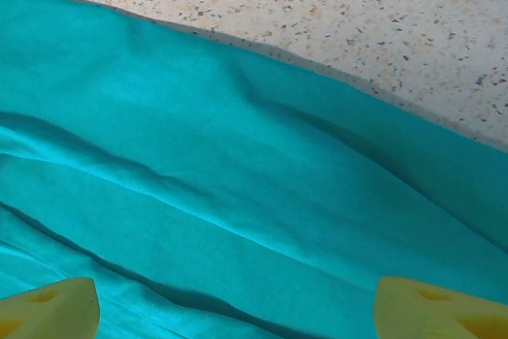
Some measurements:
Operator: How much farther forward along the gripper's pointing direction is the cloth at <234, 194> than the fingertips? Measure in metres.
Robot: ~0.093 metres
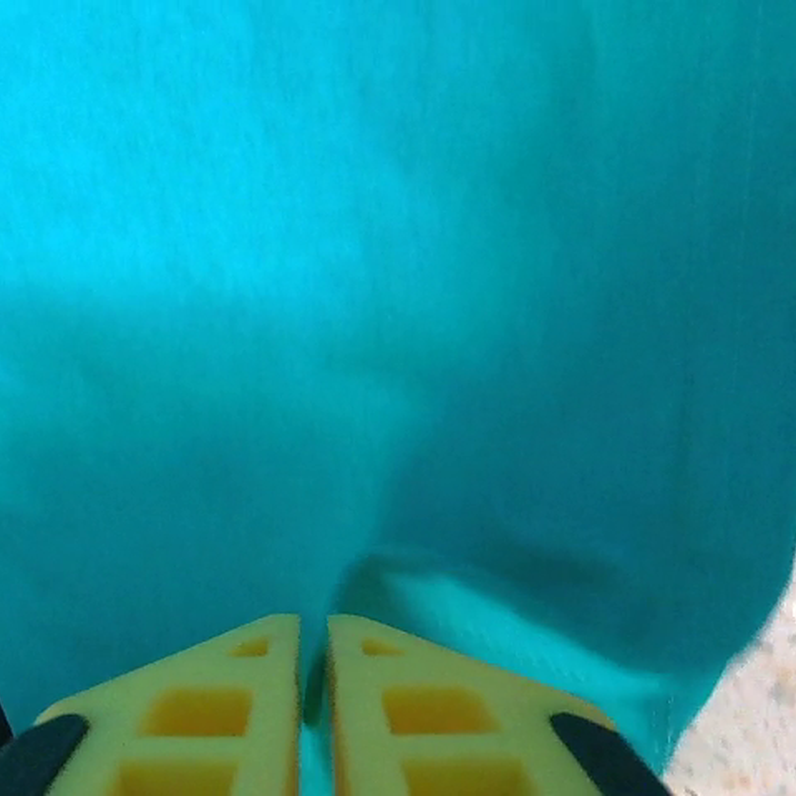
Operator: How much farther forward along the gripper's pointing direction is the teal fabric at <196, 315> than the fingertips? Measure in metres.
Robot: ~0.073 metres
